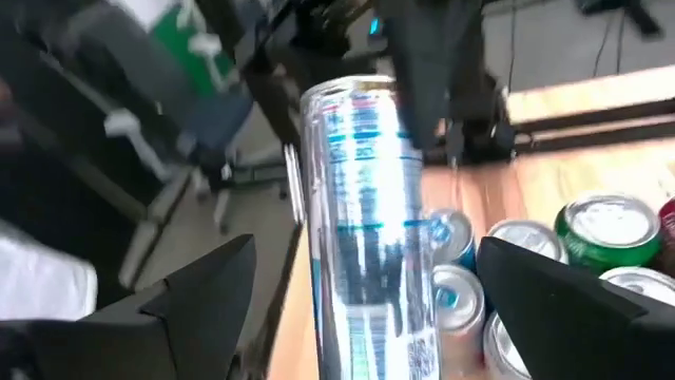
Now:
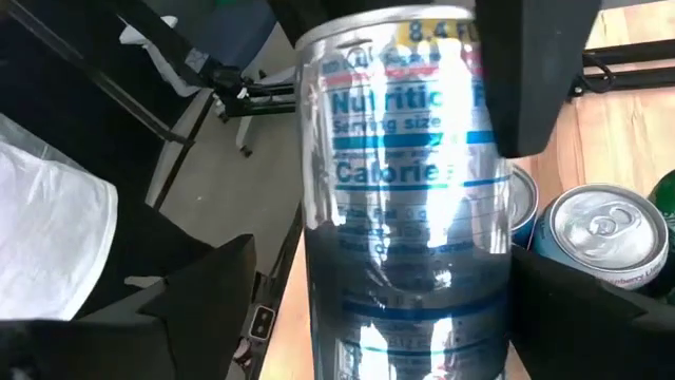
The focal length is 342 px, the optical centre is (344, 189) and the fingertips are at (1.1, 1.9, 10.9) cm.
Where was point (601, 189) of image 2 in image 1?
[518, 222]
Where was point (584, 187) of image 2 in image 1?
[507, 222]
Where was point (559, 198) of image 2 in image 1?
[490, 232]
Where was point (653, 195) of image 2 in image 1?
[555, 224]
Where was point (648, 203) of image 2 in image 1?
[551, 230]
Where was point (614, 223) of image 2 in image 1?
[529, 244]
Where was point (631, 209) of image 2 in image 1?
[540, 235]
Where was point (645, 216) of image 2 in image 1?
[549, 239]
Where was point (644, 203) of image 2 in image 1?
[549, 230]
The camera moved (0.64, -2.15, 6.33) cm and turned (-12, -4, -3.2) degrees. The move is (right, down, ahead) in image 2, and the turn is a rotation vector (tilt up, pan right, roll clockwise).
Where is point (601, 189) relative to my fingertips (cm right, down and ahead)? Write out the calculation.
Same point in image 1: (518, 222)
Lens distortion: small
Without the rotation = (518, 222) rotated by (12, 4, 3.2) degrees = (549, 161)
Disparity in x = 549 - 601 = -52 px
Pixels from centre = 549 - 344 = 205 px
Depth = (focal length * move right - pixels from centre * move ahead) / disparity = (342 * 0.64 - 205 * 6.33) / (-52) = (218.88 - 1297.65) / (-52) = -1078.77 / (-52) = 20.7 cm
Right of the camera: about 15.8 cm
Down from the camera: about 0.0 cm
From the fingertips = (right, down, depth) - fingertips = (15.8, 0.0, 20.7) - (1.1, 1.9, 10.9) = (14.7, -1.9, 9.8) cm
Is that point where the fingertips would close? no
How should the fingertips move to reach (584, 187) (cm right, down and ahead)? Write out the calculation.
Same point in image 1: (507, 222)
Lens distortion: small
Without the rotation = (507, 222) rotated by (12, 4, 3.2) degrees = (537, 160)
Disparity in x = 537 - 584 = -47 px
Pixels from centre = 537 - 344 = 193 px
Depth = (focal length * move right - pixels from centre * move ahead) / disparity = (342 * 0.64 - 193 * 6.33) / (-47) = (218.88 - 1221.69) / (-47) = -1002.81 / (-47) = 21.3 cm
Right of the camera: about 15.2 cm
Down from the camera: about -0.1 cm
From the fingertips = (right, down, depth) - fingertips = (15.2, -0.1, 21.3) - (1.1, 1.9, 10.9) = (14.1, -2.0, 10.4) cm
Is that point where the fingertips would close? no
